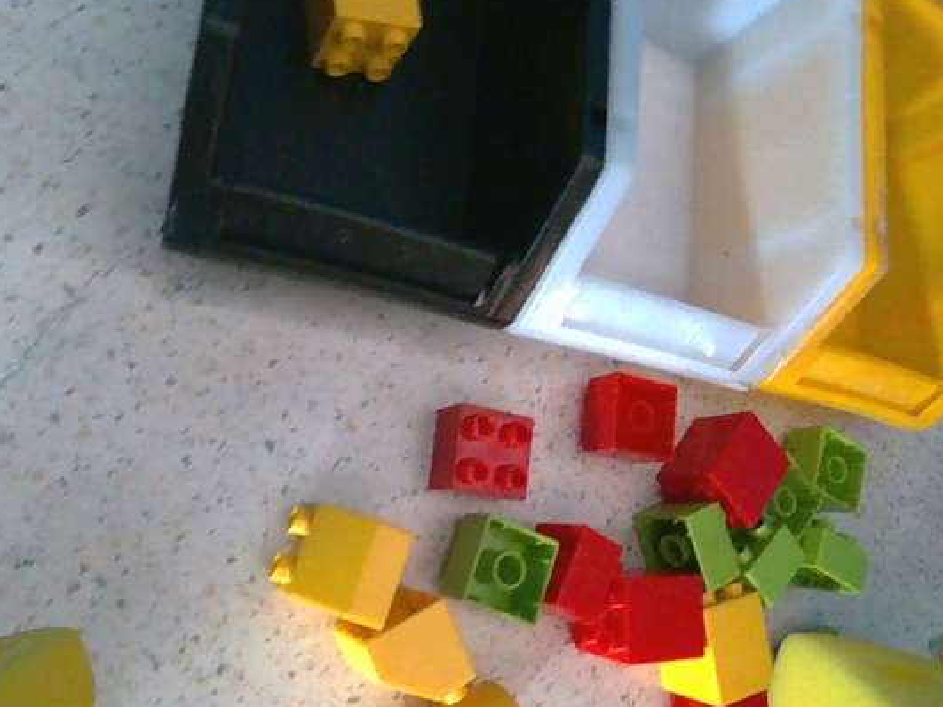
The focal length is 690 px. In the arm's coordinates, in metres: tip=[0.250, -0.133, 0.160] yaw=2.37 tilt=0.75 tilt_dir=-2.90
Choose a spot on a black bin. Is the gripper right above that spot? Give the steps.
Black bin: pixel (382, 183)
Where the gripper would land: (229, 576)
Error right in the image ≈ 0.050 m
Error up in the image ≈ 0.144 m
Image right, in the arm's axes = (cos(yaw), sin(yaw)) = (cos(2.37), sin(2.37)) = (-0.717, 0.697)
Image up, in the arm's axes = (-sin(yaw), cos(yaw)) = (-0.697, -0.717)
Move = error right × image right + error up × image up = 0.050 × (-0.717, 0.697) + 0.144 × (-0.697, -0.717) = (-0.136, -0.068) m
New position = tip + move = (0.250, -0.133) + (-0.136, -0.068) = (0.114, -0.201) m
Distance to move = √((-0.136)² + (-0.068)²) = 0.152 m
Lined up (within 0.02 m)? 0.152 ≥ 0.02, so no
